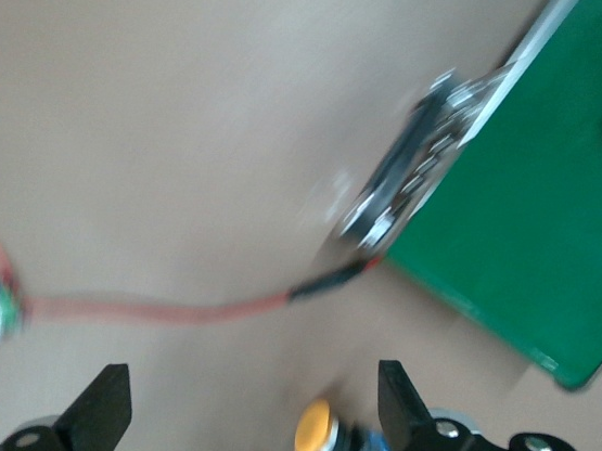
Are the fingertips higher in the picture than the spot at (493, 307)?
no
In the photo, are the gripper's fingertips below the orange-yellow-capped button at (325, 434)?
no
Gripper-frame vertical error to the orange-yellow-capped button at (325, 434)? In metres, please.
0.101 metres down
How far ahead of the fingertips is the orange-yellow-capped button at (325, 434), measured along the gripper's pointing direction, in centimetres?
around 11.6 centimetres
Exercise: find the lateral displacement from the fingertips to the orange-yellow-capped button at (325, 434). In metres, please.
0.040 metres to the right
